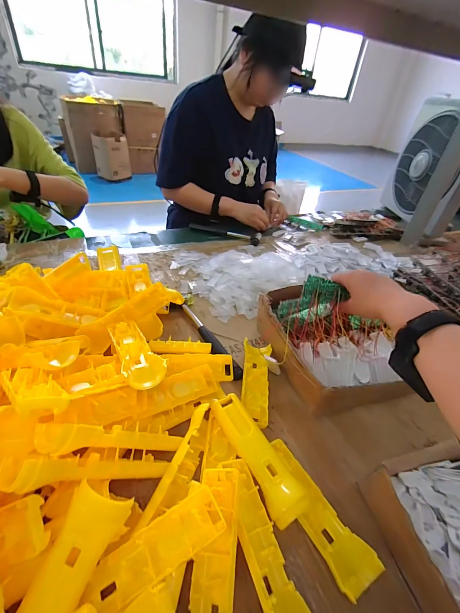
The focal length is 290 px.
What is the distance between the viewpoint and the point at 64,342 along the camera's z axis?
0.363 metres

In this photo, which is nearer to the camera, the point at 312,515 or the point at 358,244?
the point at 312,515

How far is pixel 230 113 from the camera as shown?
3.041 ft

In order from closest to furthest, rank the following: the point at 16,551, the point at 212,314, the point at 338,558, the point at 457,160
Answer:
the point at 16,551, the point at 338,558, the point at 212,314, the point at 457,160

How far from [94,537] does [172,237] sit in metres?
0.776

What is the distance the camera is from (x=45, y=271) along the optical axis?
548mm

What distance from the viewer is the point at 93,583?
0.254 m

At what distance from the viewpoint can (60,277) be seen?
1.703ft

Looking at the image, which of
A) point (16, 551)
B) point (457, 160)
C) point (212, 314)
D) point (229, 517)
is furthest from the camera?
point (457, 160)

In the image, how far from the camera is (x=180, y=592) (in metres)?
0.256

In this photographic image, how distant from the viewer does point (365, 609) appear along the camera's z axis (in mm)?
292

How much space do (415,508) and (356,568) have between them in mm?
99

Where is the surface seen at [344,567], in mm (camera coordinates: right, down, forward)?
(121, 276, 307)

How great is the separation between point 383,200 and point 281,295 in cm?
96.7

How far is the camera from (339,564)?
309 mm

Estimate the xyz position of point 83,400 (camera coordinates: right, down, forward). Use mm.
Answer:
(-161, 103, 318)

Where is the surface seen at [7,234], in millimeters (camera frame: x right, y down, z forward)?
(-628, -204, 818)

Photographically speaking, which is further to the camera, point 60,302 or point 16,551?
point 60,302

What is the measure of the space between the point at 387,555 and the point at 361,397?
0.571ft

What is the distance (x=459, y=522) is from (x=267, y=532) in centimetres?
22.3

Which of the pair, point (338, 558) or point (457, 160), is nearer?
point (338, 558)

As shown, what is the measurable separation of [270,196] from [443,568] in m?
1.073

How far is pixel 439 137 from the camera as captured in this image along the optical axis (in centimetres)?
100.3
